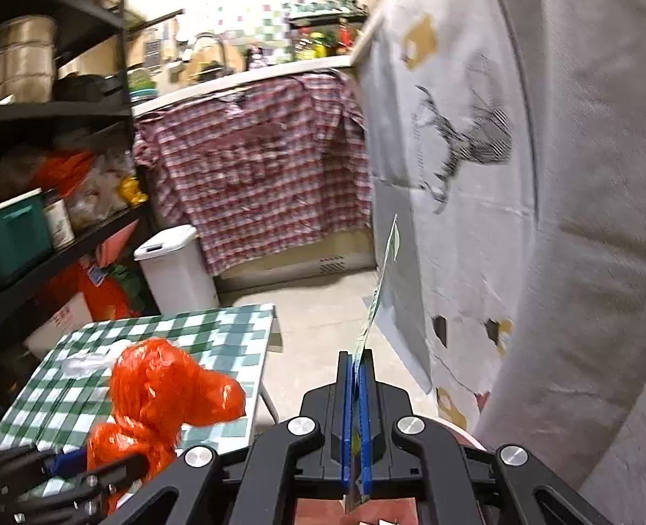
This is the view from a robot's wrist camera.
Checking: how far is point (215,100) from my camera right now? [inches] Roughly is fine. Its depth is about 40 in.
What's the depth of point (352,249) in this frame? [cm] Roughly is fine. The camera is 131 cm from point (352,249).
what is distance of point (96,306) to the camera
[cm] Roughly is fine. Around 79 cm.
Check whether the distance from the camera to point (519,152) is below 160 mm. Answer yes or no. No.
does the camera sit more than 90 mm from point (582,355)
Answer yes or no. Yes.
